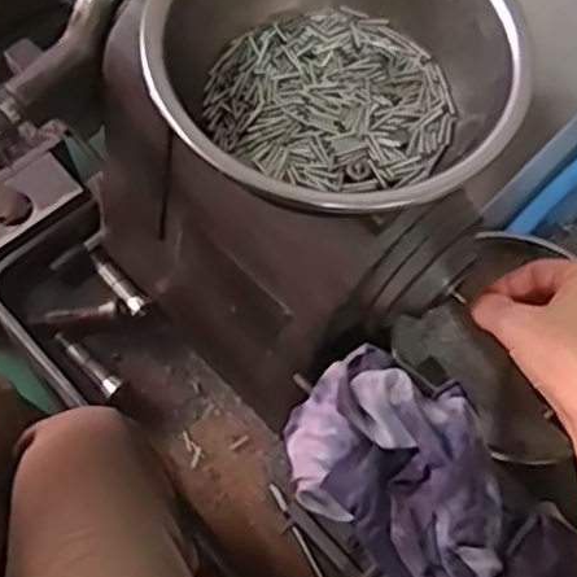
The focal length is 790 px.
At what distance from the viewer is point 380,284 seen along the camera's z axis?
427 mm

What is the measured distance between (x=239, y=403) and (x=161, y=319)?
0.103 meters

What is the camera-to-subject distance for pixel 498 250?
1.740ft

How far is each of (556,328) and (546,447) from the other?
0.121 metres

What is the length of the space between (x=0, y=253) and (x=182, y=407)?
20.3 cm

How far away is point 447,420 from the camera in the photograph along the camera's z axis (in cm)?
39.8

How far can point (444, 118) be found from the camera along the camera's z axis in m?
0.427

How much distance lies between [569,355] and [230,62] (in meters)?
0.233

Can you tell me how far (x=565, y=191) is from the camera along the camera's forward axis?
622 mm

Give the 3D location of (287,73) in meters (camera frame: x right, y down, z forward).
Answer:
(-0.001, -0.117, 0.429)

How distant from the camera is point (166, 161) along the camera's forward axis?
50.1 centimetres

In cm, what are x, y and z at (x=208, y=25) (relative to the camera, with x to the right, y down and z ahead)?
(-4.4, -14.2, 42.8)

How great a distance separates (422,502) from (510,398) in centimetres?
12.8

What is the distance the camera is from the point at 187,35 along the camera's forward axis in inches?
16.85

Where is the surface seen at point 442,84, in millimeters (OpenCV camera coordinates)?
(84, -112, 437)

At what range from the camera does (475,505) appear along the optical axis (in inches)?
15.02

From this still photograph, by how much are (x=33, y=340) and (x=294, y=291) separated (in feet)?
0.918

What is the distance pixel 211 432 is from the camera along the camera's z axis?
0.639 metres
